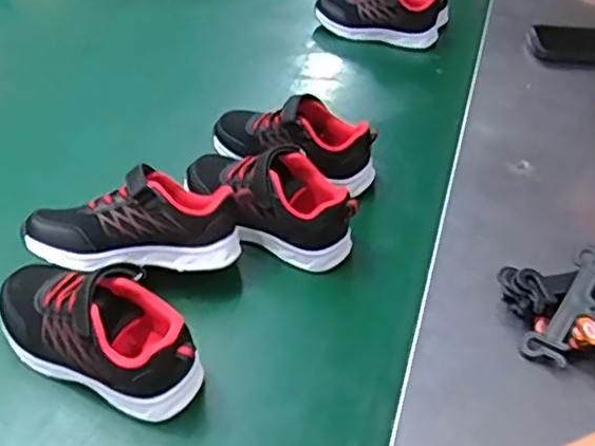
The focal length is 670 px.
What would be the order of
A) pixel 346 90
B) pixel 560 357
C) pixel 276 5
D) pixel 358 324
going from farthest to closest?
1. pixel 276 5
2. pixel 346 90
3. pixel 358 324
4. pixel 560 357

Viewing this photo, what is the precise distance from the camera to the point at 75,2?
1.030 metres

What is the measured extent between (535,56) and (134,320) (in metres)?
0.649

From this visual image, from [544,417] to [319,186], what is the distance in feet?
0.851

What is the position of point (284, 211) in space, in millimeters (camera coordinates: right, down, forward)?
(-11, -9, 558)

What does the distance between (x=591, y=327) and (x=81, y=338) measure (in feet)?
1.169

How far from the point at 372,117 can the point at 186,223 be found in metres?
0.348

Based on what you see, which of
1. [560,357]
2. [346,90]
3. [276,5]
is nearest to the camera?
[560,357]

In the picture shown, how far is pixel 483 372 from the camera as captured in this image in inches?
19.41

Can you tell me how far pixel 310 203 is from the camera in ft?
2.005

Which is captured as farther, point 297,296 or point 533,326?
point 297,296

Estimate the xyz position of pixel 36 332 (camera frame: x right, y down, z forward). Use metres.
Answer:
(-0.186, 0.078, 0.477)

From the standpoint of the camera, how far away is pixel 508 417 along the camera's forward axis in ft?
1.553

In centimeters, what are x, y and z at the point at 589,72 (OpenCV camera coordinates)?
(36.2, -18.7, 84.4)

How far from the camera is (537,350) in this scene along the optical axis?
492 millimetres

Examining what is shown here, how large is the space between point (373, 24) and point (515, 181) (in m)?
0.360

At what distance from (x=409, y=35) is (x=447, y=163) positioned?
28.8 centimetres

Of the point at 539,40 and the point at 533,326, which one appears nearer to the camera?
the point at 533,326

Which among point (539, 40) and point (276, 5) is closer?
point (539, 40)

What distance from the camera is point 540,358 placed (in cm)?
49.0

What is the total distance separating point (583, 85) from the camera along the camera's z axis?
831 millimetres

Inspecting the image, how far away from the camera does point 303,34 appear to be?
3.188 ft

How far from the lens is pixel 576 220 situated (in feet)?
2.021
